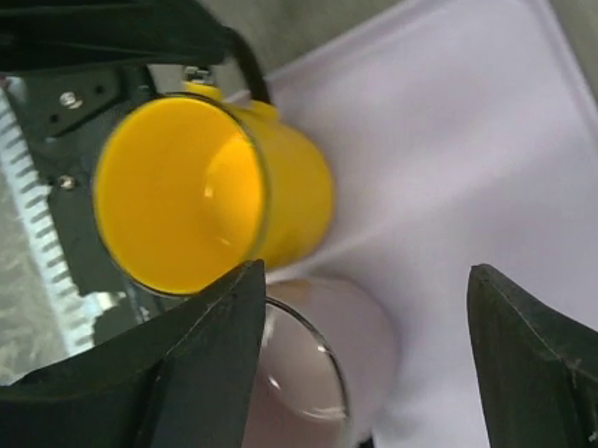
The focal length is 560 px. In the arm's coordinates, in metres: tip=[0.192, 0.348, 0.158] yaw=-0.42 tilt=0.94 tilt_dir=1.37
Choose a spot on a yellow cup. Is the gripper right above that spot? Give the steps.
Yellow cup: pixel (208, 185)
Where the gripper would land: (447, 250)
Offset right in the picture ≈ -0.131 m
Offset up in the picture ≈ 0.035 m
Picture right, in the arm's axes = (cos(yaw), sin(yaw)) = (cos(-0.42), sin(-0.42)) = (0.913, -0.408)
Picture up, in the arm's axes = (-sin(yaw), cos(yaw)) = (0.408, 0.913)
Move = offset right · picture right + offset up · picture up = -0.131 · (0.913, -0.408) + 0.035 · (0.408, 0.913) = (-0.105, 0.085) m
New position = tip + move = (0.192, 0.348) + (-0.105, 0.085) = (0.087, 0.433) m
Length of the move = √((-0.105)² + 0.085²) = 0.135 m
Lined up (within 0.02 m)? 0.135 ≥ 0.02, so no
